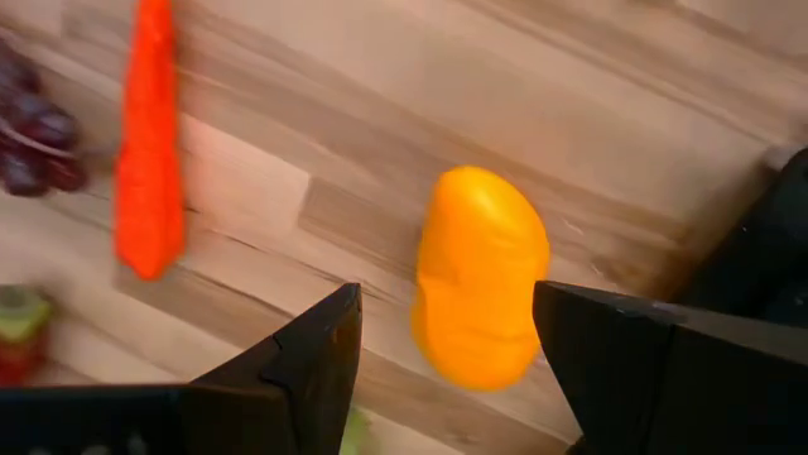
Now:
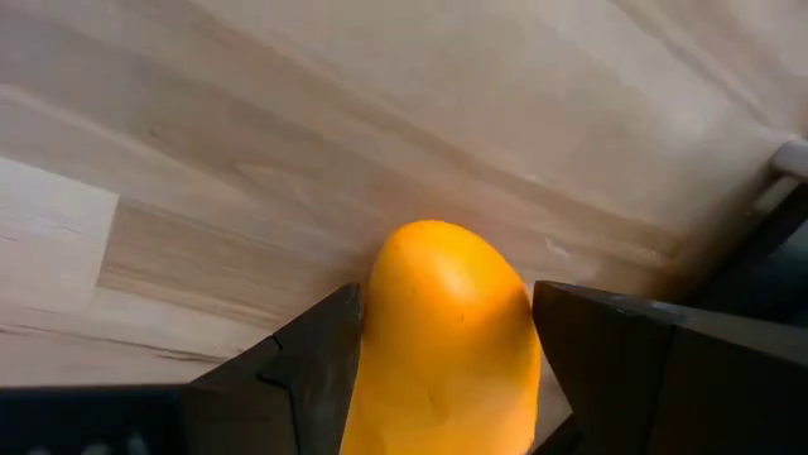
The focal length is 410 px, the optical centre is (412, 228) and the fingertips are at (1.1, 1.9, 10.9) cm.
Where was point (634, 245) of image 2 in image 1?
[641, 229]
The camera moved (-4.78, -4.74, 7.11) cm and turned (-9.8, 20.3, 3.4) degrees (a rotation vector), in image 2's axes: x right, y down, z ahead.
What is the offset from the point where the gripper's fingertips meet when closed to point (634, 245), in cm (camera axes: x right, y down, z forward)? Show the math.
Same point in image 1: (641, 229)
Lens distortion: small
With the camera's turn undone = (641, 229) rotated by (9.8, -20.3, -3.4) degrees = (476, 153)
Shift in x = 476 - 634 = -158 px
Pixels from centre = 476 - 412 = 64 px
Depth = (focal length · move right - pixels from centre · move ahead) / shift = (410 · (-4.78) - 64 · 7.11) / (-158) = (-1959.8 - 455.04) / (-158) = -2414.84 / (-158) = 15.3 cm
Right of the camera = (x - centre x) · depth / focal length = (634 - 412) · 15.3 / 410 = 8.3 cm
Down from the camera = (y - centre y) · depth / focal length = (245 - 228) · 15.3 / 410 = 0.6 cm
From the fingertips = (right, down, depth) - fingertips = (8.3, 0.6, 15.3) - (1.1, 1.9, 10.9) = (7.2, -1.3, 4.4) cm
Between the fingers? no
